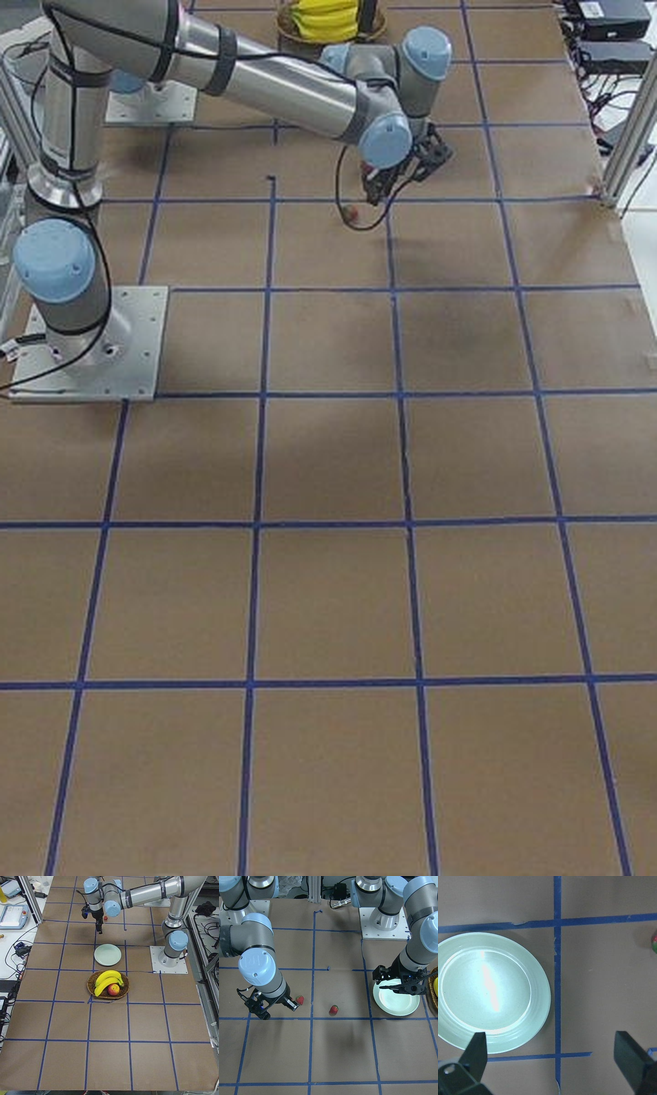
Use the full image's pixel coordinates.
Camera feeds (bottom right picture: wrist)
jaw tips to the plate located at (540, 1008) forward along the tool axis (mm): 169
